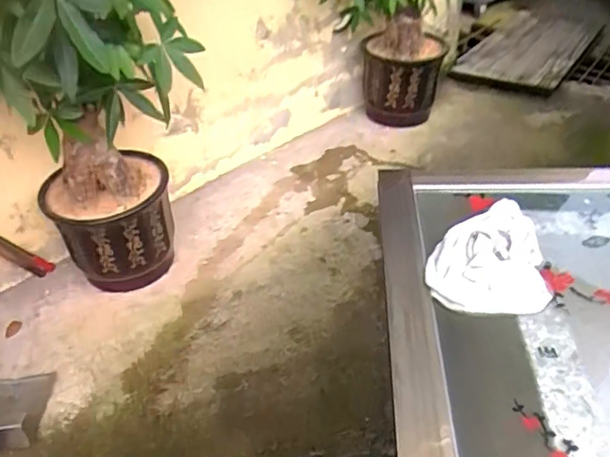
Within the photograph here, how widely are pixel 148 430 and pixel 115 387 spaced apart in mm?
155

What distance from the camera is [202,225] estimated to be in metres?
1.858

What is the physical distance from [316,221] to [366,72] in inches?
26.45

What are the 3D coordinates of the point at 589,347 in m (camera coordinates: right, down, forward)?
(0.303, 0.127, 0.587)

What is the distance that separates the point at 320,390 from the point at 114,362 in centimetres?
56.6

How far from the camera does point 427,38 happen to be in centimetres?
202.8

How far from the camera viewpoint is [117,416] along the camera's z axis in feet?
4.416

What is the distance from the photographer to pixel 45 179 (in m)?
1.480

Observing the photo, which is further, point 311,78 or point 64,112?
point 311,78

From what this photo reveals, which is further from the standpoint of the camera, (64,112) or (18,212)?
(18,212)

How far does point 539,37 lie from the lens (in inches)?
96.24

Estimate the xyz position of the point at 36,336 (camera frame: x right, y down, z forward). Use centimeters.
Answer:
(-75.3, 30.2, 152.7)

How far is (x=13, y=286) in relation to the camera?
5.320 feet

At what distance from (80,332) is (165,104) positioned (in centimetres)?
71.8

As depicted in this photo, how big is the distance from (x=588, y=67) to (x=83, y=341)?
216.1 cm

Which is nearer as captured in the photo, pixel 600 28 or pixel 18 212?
pixel 18 212

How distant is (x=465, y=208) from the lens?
2.544ft

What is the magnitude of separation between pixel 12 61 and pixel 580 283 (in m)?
0.975

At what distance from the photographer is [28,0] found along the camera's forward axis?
934 mm

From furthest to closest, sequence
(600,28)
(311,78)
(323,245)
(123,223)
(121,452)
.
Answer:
(600,28), (311,78), (323,245), (123,223), (121,452)

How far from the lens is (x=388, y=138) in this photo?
7.065 ft

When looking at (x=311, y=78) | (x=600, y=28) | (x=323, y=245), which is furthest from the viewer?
(x=600, y=28)

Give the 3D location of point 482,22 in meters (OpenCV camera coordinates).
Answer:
(0.840, -0.972, 2.641)
